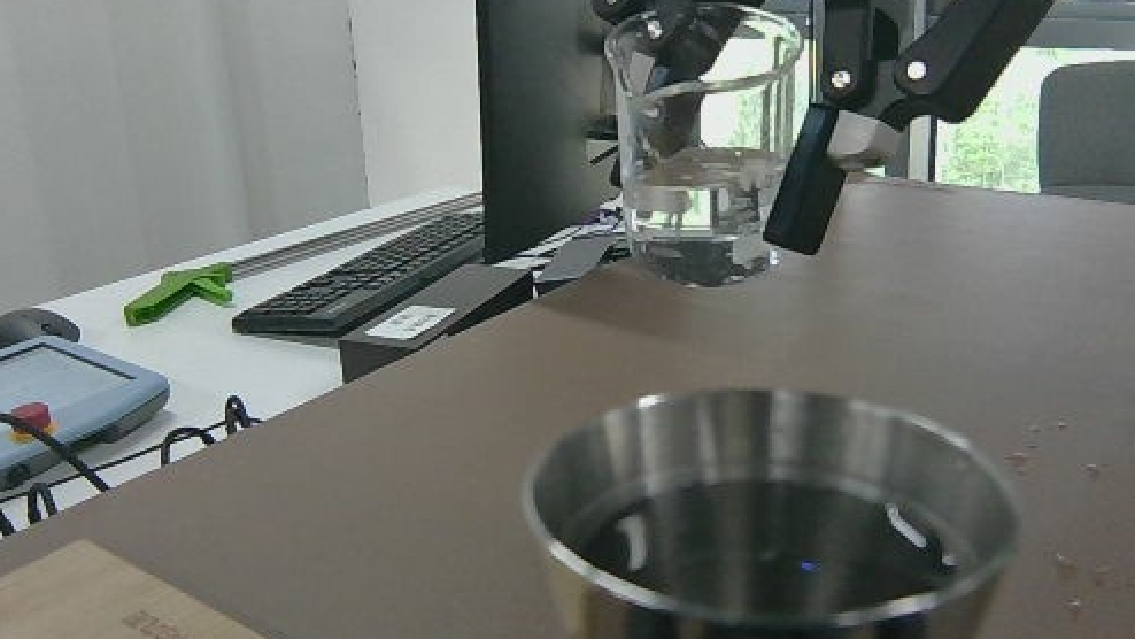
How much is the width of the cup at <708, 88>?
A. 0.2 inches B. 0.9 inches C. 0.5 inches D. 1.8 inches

D. 1.8 inches

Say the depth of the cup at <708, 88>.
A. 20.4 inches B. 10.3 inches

B. 10.3 inches

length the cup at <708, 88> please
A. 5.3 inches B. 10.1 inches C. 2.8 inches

C. 2.8 inches

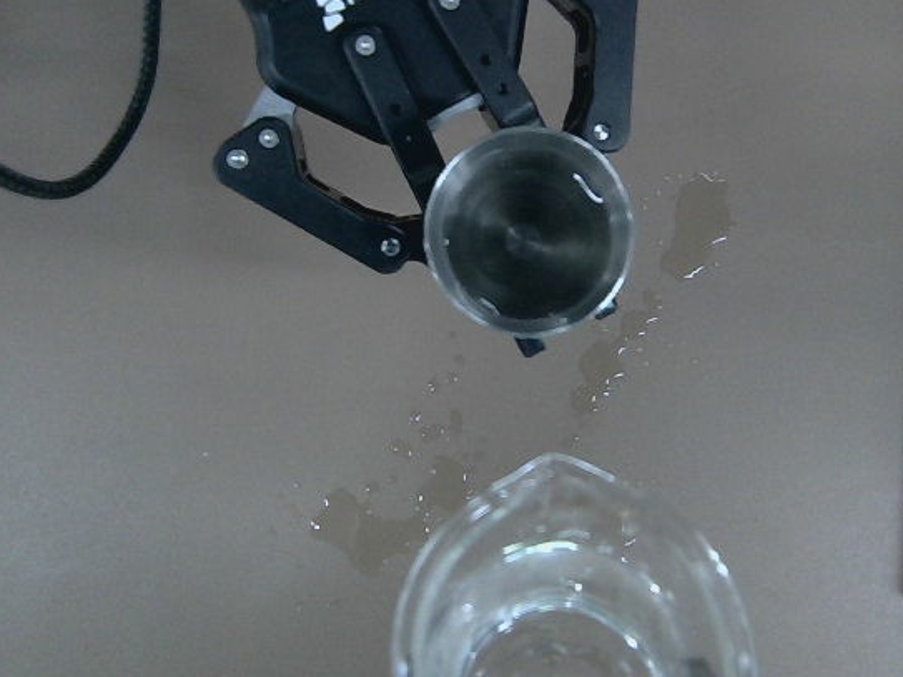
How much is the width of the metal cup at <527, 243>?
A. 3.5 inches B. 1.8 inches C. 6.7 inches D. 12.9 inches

B. 1.8 inches

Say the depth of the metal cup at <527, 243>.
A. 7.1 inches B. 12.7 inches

A. 7.1 inches

